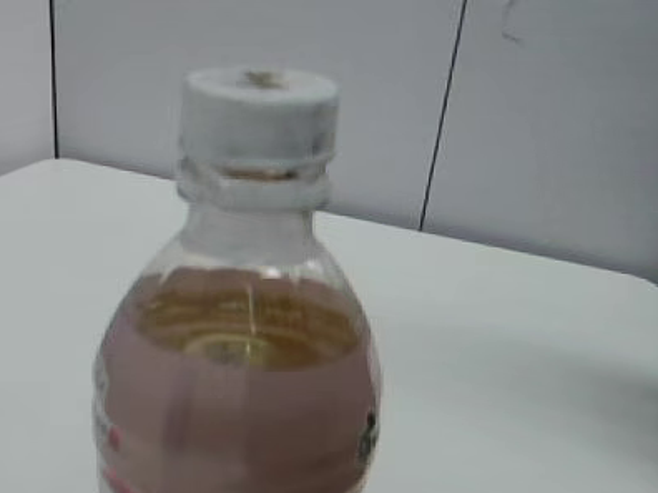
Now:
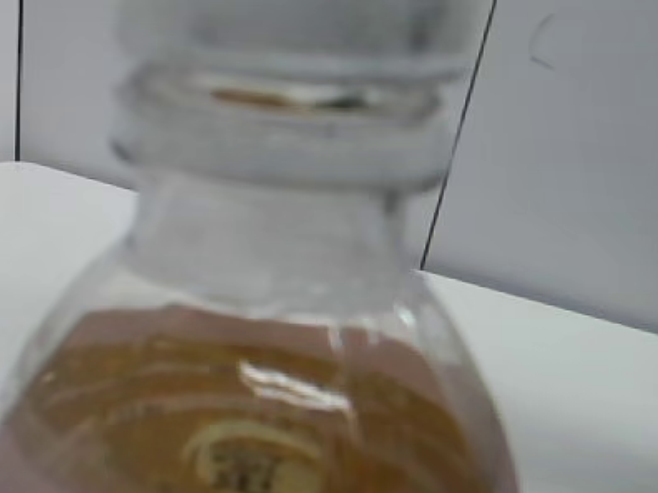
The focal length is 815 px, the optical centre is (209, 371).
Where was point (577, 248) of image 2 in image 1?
[554, 202]
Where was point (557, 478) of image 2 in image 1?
[523, 393]
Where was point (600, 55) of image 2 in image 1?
[562, 31]
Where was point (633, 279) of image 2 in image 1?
[606, 226]
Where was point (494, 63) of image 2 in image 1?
[471, 44]
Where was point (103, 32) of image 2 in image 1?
[128, 38]
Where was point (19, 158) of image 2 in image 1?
[58, 155]
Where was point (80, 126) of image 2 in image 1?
[112, 123]
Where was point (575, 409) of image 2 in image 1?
[546, 338]
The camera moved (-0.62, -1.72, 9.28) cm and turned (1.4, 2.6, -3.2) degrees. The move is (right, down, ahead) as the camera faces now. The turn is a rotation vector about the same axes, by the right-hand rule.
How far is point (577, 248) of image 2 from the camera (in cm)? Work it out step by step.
Match in image 1: (554, 202)
Lens distortion: small
Without the rotation = (554, 202) rotated by (-1.4, -2.6, 3.2) degrees = (518, 244)
Disparity in x = 518 - 577 = -59 px
Pixels from centre = 518 - 209 = 309 px
Depth = (focal length * move right - pixels from centre * move ahead) / disparity = (815 * (-0.62) - 309 * 9.28) / (-59) = (-505.3 - 2867.52) / (-59) = -3372.82 / (-59) = 57.2 cm
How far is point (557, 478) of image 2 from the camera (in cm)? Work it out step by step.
Match in image 1: (523, 393)
Lens distortion: small
Without the rotation = (523, 393) rotated by (-1.4, -2.6, 3.2) degrees = (479, 429)
Disparity in x = 479 - 557 = -78 px
Pixels from centre = 479 - 209 = 270 px
Depth = (focal length * move right - pixels from centre * move ahead) / disparity = (815 * (-0.62) - 270 * 9.28) / (-78) = (-505.3 - 2505.6) / (-78) = -3010.9 / (-78) = 38.6 cm
